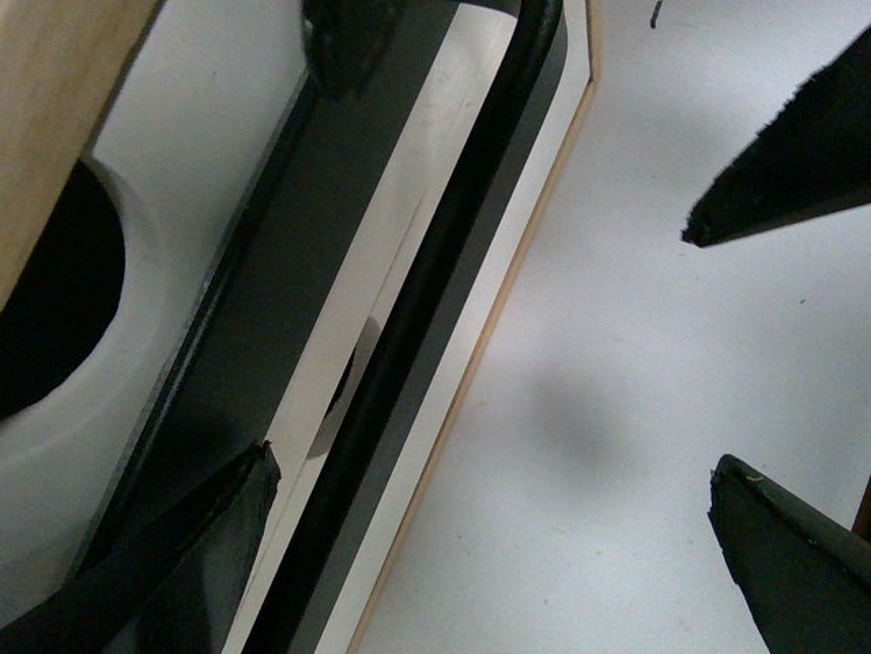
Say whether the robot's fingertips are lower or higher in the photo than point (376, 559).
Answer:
Higher.
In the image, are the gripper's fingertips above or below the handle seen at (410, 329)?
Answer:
Below.
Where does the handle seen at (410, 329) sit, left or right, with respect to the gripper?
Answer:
Left.
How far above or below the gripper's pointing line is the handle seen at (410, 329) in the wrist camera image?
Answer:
Up by 2.5 cm.
